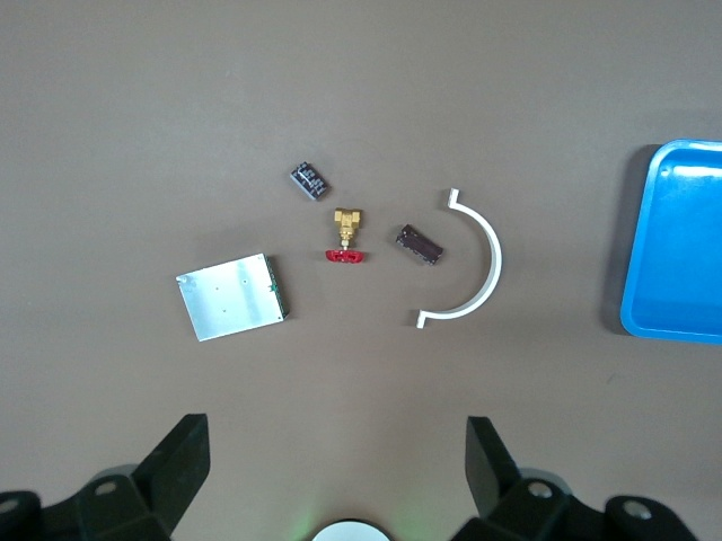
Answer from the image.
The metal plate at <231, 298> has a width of one hundred thirty-three millimetres.
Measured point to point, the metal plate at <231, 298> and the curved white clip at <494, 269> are three hundred sixty-five millimetres apart.
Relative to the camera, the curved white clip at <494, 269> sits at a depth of five hundred ninety-nine millimetres.
